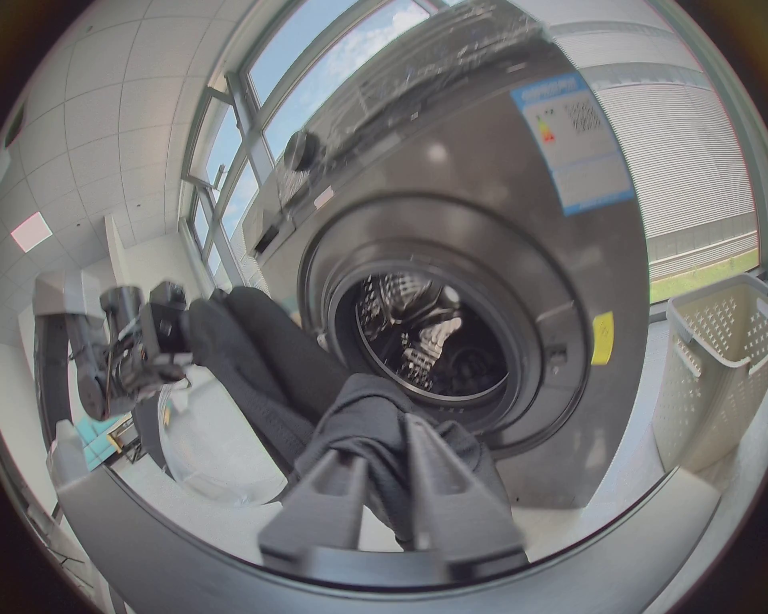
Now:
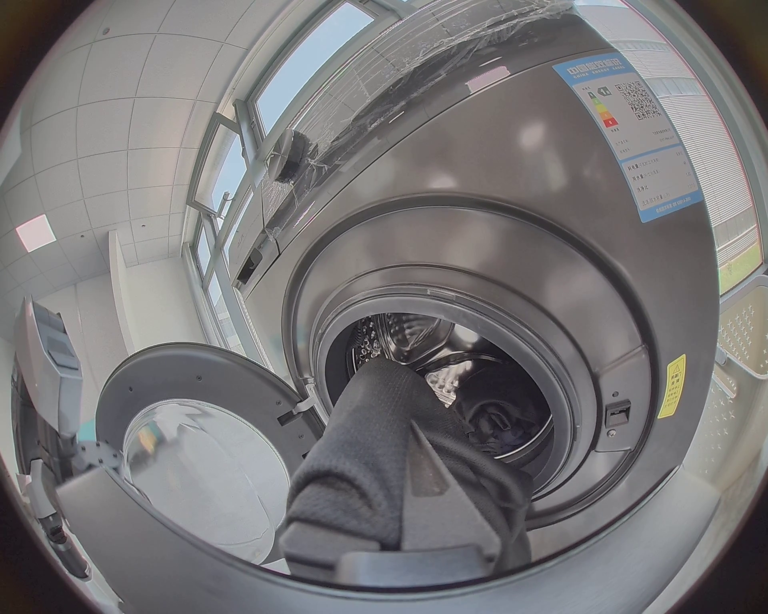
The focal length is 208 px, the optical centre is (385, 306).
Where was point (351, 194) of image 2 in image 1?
[355, 186]
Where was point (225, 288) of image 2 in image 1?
[225, 258]
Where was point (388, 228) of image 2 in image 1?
[383, 212]
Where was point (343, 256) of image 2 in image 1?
[349, 232]
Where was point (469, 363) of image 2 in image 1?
[459, 321]
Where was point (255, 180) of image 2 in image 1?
[251, 152]
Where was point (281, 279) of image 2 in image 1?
[297, 250]
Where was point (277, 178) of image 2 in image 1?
[294, 169]
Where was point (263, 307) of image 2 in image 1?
[279, 274]
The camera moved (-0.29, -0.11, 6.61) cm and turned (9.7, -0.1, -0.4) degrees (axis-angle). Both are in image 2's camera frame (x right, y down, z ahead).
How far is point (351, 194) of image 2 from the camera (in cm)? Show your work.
In image 1: (355, 186)
Lens distortion: too large to triangulate
Depth ≈ 15.9 cm
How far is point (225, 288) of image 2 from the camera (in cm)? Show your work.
In image 1: (225, 258)
Lens distortion: too large to triangulate
Depth ≈ 210.2 cm
